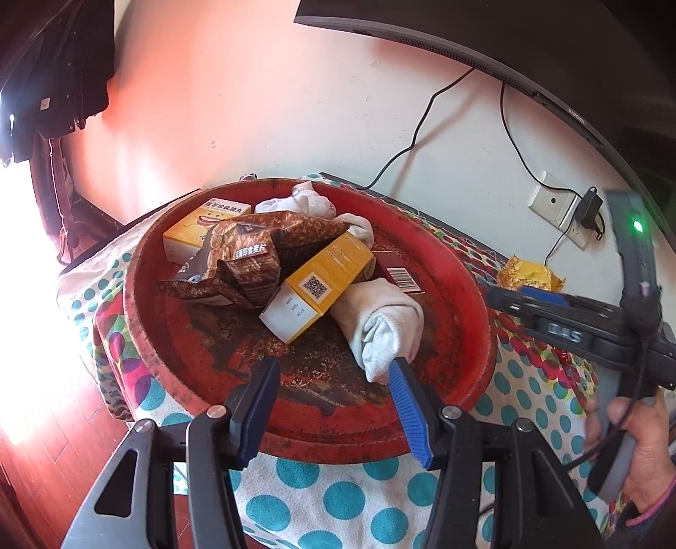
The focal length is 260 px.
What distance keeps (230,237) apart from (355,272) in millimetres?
90

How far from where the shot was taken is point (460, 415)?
70 mm

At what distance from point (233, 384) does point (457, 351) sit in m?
0.20

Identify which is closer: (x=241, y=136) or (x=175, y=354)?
(x=175, y=354)

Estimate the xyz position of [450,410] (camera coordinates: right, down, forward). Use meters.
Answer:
(0.039, 0.040, 0.073)

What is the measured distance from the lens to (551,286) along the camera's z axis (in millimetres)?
281

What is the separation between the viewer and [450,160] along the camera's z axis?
1.333 feet

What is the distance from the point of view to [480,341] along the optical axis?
20.0cm

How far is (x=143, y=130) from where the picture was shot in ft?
2.00

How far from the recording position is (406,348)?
14.8 centimetres

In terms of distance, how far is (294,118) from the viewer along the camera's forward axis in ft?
1.52

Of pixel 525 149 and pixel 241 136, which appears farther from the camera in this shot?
pixel 241 136

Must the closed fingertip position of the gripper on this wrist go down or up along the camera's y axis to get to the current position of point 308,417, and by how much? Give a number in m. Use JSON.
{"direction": "down", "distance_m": 0.044}

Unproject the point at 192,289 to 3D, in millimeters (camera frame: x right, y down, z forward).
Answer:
(-93, -1, 154)

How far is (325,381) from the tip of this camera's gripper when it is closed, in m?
0.05

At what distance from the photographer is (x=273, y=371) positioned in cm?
10.2

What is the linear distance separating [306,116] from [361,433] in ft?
1.82

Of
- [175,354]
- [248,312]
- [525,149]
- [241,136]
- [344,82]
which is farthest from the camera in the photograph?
[241,136]

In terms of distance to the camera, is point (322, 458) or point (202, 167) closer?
point (322, 458)

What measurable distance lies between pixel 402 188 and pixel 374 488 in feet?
1.62

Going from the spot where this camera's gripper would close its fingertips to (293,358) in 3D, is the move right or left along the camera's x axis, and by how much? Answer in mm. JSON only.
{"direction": "left", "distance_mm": 28}

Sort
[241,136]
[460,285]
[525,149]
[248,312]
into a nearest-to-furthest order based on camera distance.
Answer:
[248,312]
[460,285]
[525,149]
[241,136]

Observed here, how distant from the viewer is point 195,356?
155 millimetres

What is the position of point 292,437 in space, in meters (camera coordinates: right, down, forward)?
(-0.024, 0.086, 0.133)

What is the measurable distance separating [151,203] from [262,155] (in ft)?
2.02

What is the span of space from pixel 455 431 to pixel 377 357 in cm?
8.4

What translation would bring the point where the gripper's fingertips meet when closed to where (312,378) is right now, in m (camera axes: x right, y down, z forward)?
(-0.015, 0.025, 0.039)
